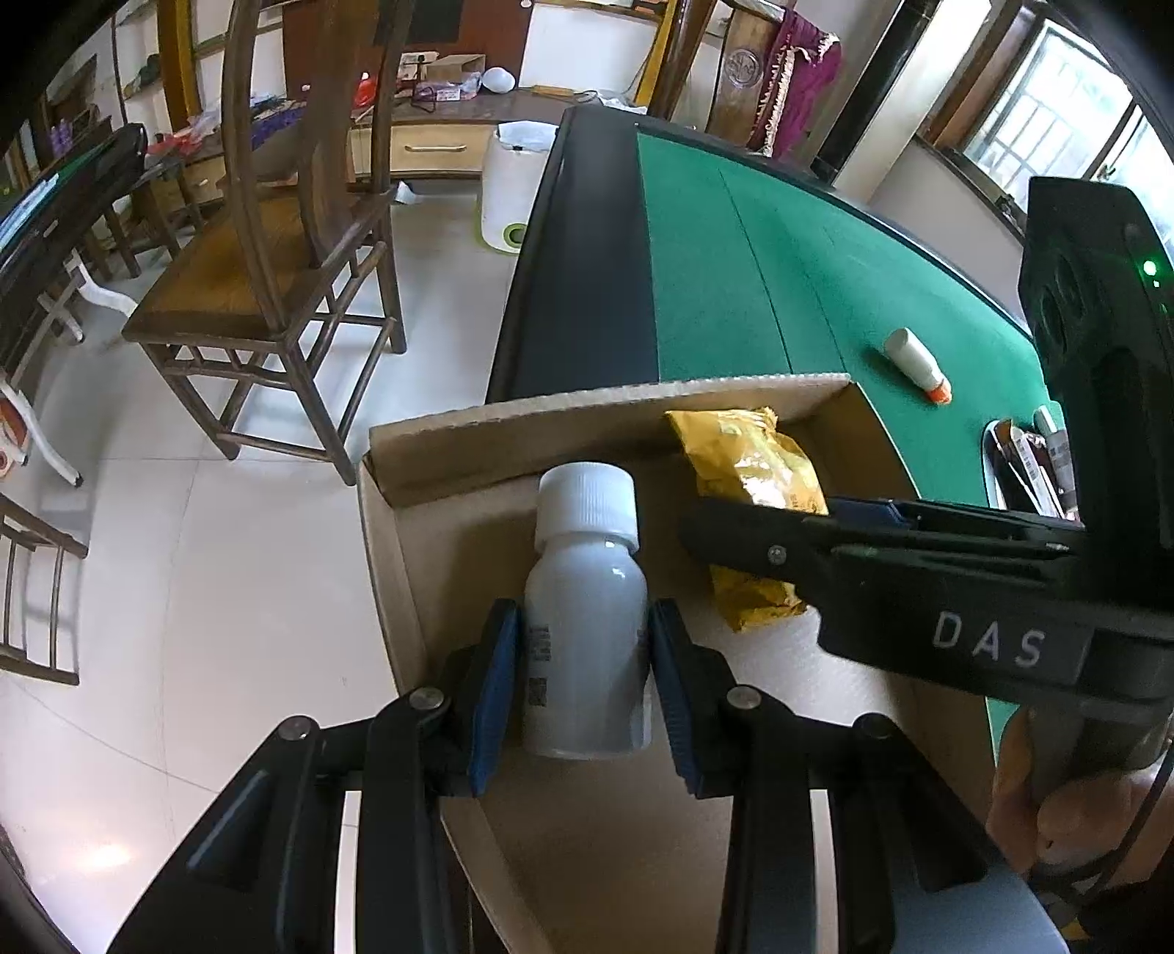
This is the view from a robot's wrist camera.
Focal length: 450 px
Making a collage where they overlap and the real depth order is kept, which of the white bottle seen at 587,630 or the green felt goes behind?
the green felt

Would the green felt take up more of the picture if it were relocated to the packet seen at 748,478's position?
yes

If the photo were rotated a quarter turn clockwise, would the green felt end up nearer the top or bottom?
bottom

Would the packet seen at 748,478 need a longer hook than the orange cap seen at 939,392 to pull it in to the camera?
no

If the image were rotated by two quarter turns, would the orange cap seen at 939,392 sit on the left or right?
left

